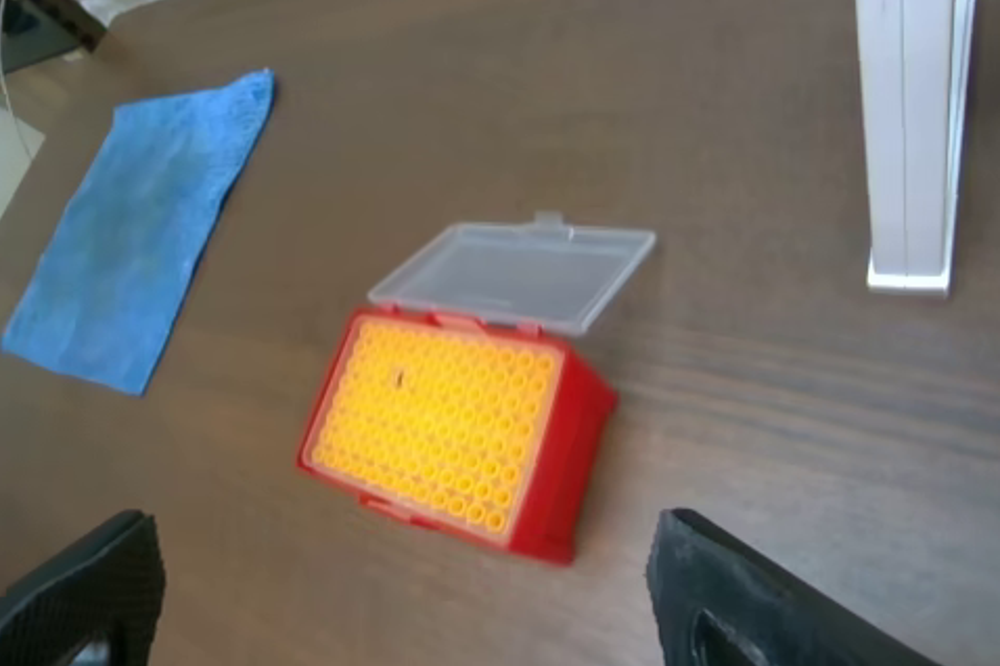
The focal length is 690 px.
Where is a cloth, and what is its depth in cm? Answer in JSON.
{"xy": [99, 306], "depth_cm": 62.7}
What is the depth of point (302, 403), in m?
0.429
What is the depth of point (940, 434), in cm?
23.9
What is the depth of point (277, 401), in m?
0.443
